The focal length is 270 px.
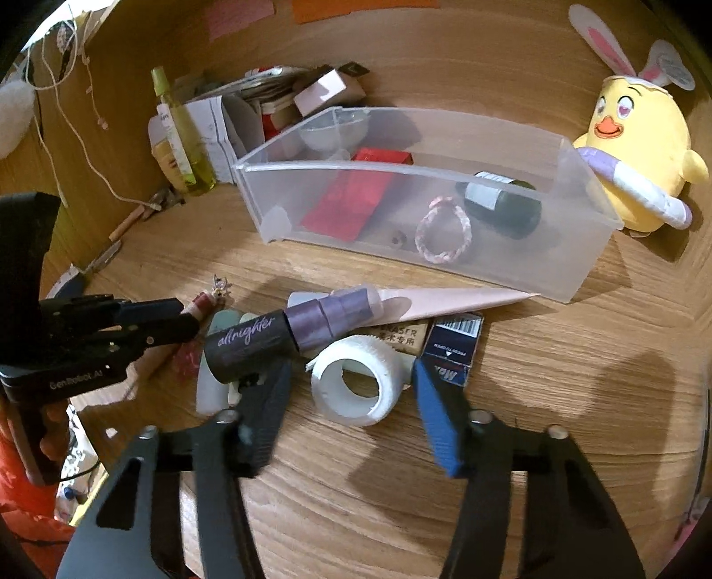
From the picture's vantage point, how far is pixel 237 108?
262 millimetres

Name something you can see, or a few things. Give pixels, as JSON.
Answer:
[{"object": "white tape roll", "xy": [354, 385]}]

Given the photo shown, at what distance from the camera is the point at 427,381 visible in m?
0.097

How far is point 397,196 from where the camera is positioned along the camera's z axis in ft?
0.495

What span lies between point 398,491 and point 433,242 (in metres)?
0.144

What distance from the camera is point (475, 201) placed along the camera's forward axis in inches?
5.12

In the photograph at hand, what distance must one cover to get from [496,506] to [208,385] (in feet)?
0.486

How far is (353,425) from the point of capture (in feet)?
0.359

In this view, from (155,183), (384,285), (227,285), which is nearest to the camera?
(384,285)

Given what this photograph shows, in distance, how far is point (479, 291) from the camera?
145mm

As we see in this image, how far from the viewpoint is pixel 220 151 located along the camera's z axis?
30.4 cm

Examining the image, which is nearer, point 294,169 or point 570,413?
point 570,413

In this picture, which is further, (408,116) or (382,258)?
(408,116)

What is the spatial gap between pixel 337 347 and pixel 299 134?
0.214 m

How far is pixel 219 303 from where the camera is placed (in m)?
0.197

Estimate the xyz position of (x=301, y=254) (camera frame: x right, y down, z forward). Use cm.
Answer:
(-4.0, -3.3, 21.9)

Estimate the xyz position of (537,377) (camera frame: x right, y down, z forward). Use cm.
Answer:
(10.5, 4.6, 12.4)

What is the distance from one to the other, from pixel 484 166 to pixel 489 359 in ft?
0.698
